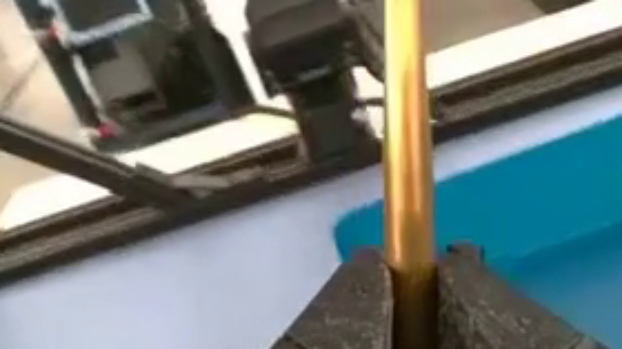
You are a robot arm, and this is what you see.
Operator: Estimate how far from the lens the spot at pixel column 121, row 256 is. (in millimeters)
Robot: 603
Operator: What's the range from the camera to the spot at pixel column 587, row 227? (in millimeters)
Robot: 438
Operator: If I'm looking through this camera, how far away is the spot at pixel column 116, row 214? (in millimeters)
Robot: 639
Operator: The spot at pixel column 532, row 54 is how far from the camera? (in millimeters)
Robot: 656
